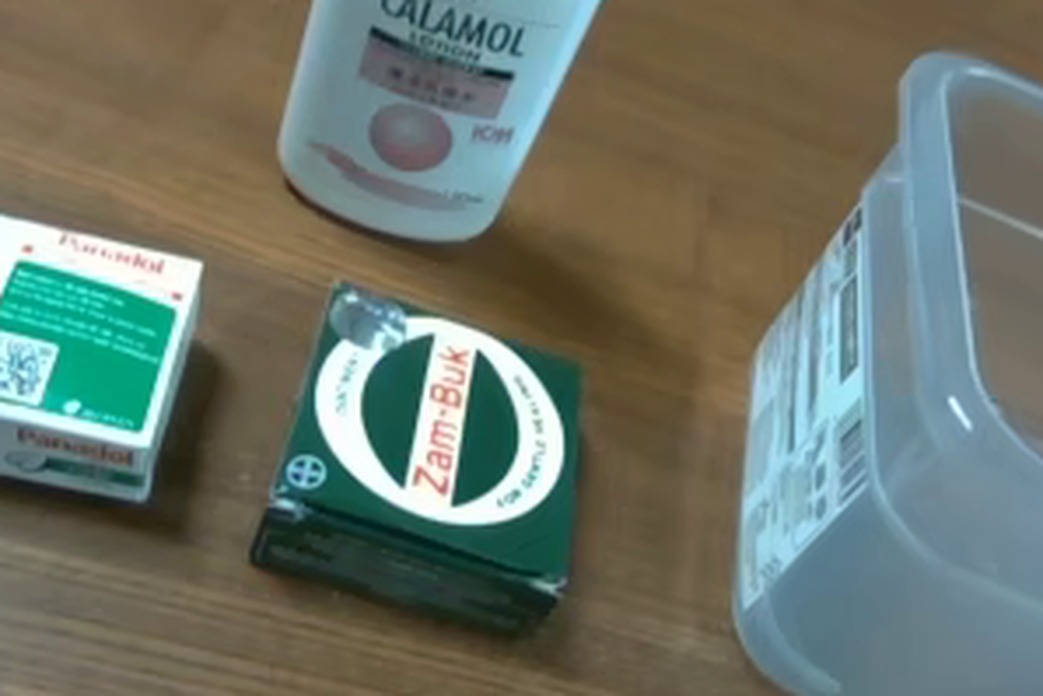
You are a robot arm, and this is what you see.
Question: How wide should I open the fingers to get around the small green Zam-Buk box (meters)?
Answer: 0.060m.

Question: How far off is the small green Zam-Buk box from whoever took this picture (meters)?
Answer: 0.225m.

